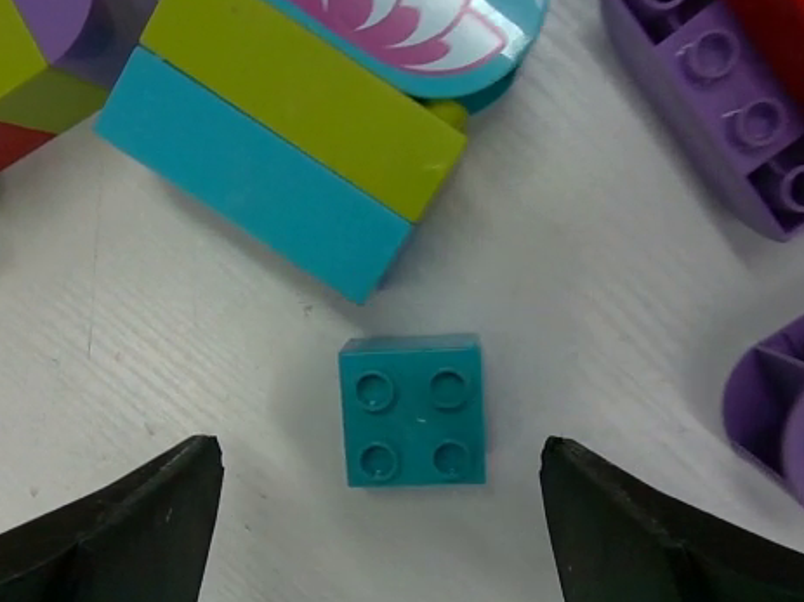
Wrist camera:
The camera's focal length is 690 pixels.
Euclidean distance to the gripper's fingertips: which is larger, that of the small lime green single-stud brick at (212, 28) or that of the little teal brick at (412, 389)? Name the object.
the small lime green single-stud brick
The small lime green single-stud brick at (212, 28) won't move. To reach it, does the purple brick at (744, 134) go up or down in the image?
up
Getting the purple brick at (744, 134) to the small lime green single-stud brick at (212, 28) means moving it which way on screen, right or left?
left
Would moving the gripper ahead by 80 mm carry its fingertips past the purple brick at (744, 134)?
yes
